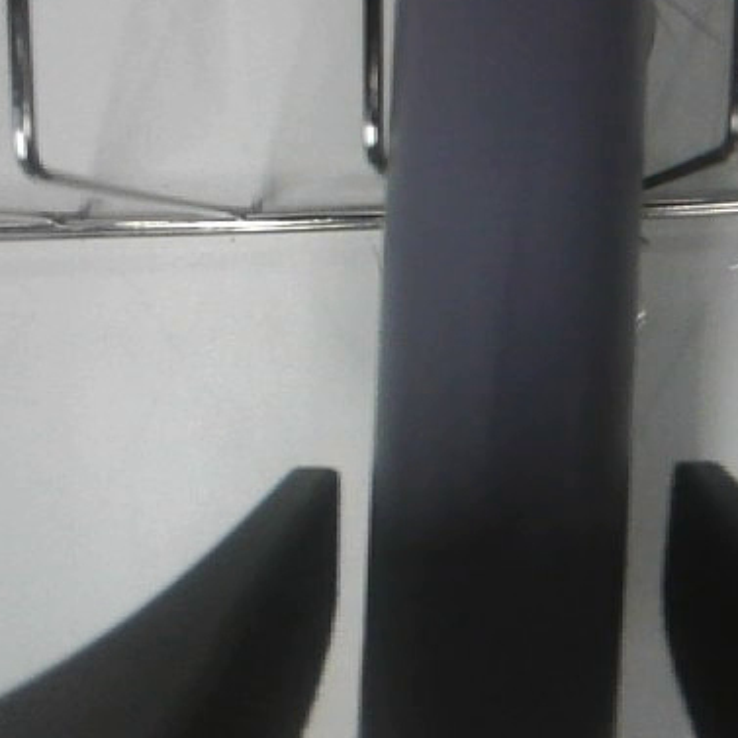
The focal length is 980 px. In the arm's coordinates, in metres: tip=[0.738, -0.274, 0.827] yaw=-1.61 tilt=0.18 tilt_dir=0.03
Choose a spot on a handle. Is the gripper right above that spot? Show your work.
Handle: pixel (511, 314)
Going straight down, the gripper lands at: (503, 536)
Error right in the image ≈ 0.000 m
Error up in the image ≈ 0.031 m
Image right, in the arm's axes = (cos(yaw), sin(yaw)) = (cos(-1.61), sin(-1.61)) = (-0.039, -0.999)
Image up, in the arm's axes = (-sin(yaw), cos(yaw)) = (0.999, -0.039)
Move = error right × image right + error up × image up = 0.000 × (-0.039, -0.999) + 0.031 × (0.999, -0.039) = (0.031, -0.001) m
Goal = tip + move = (0.738, -0.274) + (0.031, -0.001) = (0.769, -0.275) m
Distance to move = √(0.031² + (-0.001)²) = 0.031 m
Lined up (within 0.02 m)? 0.031 ≥ 0.02, so no
